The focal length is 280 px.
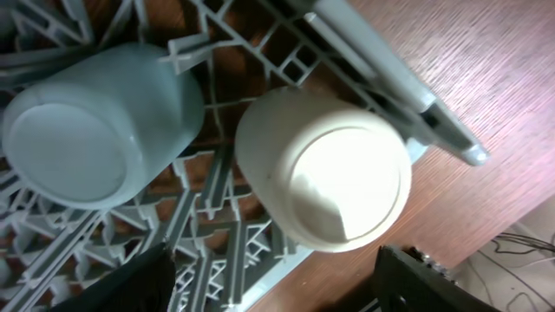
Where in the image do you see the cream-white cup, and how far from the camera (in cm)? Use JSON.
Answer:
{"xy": [329, 173], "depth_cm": 10.7}

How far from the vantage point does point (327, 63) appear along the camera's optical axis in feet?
0.641

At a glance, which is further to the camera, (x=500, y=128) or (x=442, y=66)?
(x=500, y=128)

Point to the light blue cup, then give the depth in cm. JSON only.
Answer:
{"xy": [95, 130], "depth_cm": 11.1}

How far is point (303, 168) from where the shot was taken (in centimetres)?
10.5

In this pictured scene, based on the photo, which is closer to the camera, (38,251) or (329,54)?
(329,54)

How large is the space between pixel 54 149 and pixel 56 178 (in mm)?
14

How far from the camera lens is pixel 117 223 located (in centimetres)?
25.0

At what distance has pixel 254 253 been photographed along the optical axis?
0.263 meters

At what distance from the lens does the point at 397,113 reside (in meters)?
0.191

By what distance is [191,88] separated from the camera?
0.534 feet

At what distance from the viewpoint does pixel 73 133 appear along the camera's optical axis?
0.364ft

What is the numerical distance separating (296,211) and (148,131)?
0.072 meters

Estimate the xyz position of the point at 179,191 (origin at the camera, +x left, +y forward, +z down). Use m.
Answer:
(0.081, 0.238, 0.031)

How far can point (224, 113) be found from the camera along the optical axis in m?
0.213

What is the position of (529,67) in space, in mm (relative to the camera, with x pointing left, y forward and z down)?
(-198, 217, -69)

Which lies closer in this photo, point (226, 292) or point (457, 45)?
point (226, 292)

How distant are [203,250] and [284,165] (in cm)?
18.8
